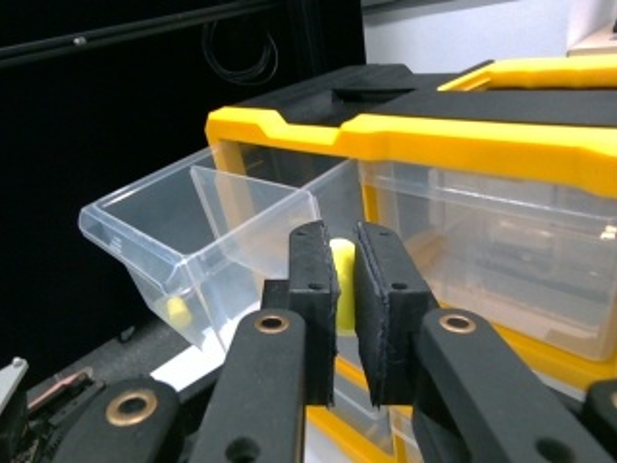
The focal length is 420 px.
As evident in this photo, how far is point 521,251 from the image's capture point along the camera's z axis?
178 millimetres

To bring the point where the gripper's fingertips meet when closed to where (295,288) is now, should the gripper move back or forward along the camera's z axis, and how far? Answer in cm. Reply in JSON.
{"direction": "back", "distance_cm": 3.2}

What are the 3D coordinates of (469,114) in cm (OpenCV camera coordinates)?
(6.9, -5.0, 18.1)

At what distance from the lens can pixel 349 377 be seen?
12.61 inches

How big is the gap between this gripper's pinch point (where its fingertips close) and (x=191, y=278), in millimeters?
82

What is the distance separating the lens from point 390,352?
0.264ft

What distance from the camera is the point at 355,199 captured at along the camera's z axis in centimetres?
22.6

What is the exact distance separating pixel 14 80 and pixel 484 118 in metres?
1.180

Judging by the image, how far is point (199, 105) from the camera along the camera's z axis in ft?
4.328

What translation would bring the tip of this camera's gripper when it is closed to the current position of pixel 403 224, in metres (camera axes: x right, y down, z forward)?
(0.042, -0.010, 0.106)

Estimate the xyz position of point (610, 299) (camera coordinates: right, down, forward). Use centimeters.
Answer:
(11.5, 2.6, 15.9)

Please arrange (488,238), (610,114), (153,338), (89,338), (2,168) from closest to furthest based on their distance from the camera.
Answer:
(610,114) < (488,238) < (2,168) < (89,338) < (153,338)

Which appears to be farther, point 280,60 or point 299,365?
point 280,60

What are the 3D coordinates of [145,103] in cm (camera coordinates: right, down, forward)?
(-47.4, -37.4, 121.1)

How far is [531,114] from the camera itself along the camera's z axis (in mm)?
167

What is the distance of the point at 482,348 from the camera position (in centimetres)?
6.5

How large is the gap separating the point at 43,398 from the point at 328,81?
0.348 metres

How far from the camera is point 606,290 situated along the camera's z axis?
0.159 m

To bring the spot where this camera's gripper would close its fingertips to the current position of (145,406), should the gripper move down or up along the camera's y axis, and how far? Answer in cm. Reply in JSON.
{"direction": "down", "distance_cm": 1.7}

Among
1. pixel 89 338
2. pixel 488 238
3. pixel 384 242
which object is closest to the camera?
pixel 384 242

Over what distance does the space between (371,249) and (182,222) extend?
8.50 inches

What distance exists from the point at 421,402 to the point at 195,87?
1.364m

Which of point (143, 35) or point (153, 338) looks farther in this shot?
point (153, 338)

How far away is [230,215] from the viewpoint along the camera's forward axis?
27.2 centimetres

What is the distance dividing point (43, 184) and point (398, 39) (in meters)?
1.221

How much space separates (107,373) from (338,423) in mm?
1194

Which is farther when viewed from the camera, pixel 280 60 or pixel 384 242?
pixel 280 60
